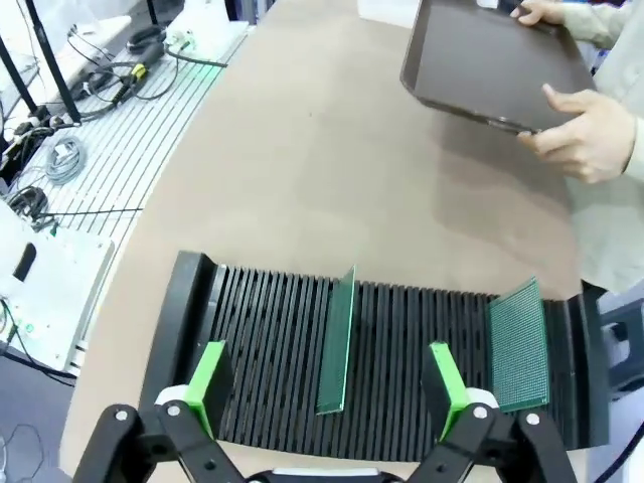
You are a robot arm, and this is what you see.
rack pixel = (262, 342)
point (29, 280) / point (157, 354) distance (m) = 0.29
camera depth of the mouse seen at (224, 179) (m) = No mouse visible.
